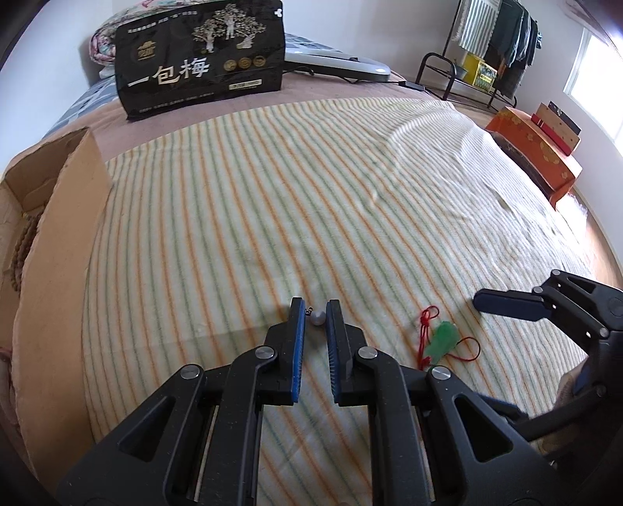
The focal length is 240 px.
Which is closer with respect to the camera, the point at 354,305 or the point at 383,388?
the point at 383,388

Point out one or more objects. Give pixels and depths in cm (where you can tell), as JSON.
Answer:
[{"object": "tiny pearl", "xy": [317, 318], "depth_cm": 11.8}, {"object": "striped blanket", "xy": [272, 202], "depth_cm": 16.0}, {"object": "cardboard box", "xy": [58, 241]}]

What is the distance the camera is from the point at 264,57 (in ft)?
0.810

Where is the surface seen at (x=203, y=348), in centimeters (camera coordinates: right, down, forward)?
(-5.4, 5.1, 10.3)

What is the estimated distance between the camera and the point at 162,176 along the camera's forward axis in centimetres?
16.6

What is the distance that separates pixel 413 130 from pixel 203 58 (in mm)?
289

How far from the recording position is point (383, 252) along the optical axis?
149mm

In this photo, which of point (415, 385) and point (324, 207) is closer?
point (415, 385)

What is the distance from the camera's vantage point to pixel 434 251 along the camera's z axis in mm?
155

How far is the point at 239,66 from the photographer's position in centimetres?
24.1

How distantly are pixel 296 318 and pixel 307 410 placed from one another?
4.6 cm

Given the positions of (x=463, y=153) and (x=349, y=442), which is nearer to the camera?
(x=349, y=442)

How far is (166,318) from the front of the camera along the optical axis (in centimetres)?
10.7

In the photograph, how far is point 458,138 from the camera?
27.4 cm

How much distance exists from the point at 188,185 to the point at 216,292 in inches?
3.65

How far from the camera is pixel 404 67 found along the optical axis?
1.556 m

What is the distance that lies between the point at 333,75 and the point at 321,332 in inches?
16.00

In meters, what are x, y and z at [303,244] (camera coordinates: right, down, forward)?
(-0.005, 0.000, 0.144)
